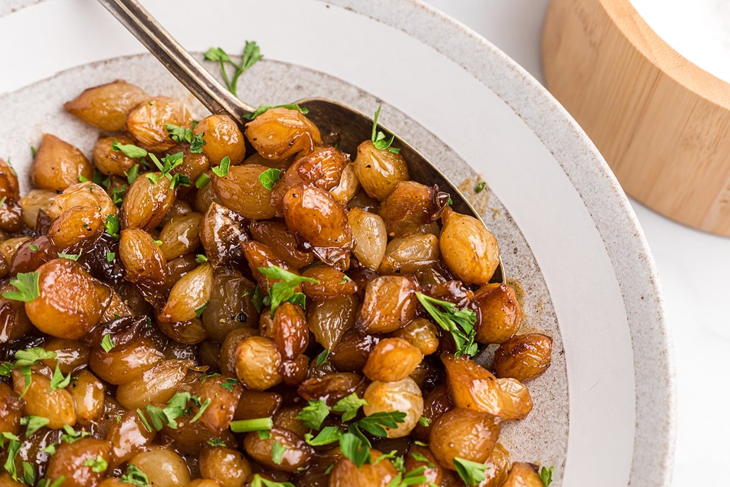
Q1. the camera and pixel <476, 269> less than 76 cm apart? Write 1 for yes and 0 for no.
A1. 1

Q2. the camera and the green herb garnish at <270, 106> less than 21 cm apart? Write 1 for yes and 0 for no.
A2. 0

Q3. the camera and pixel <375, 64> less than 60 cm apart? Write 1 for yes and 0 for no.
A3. 1

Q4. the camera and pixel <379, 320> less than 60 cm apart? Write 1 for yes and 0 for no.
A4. 1

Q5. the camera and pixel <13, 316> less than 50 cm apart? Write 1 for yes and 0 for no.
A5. 1

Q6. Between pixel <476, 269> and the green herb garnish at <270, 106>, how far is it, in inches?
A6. 3.6

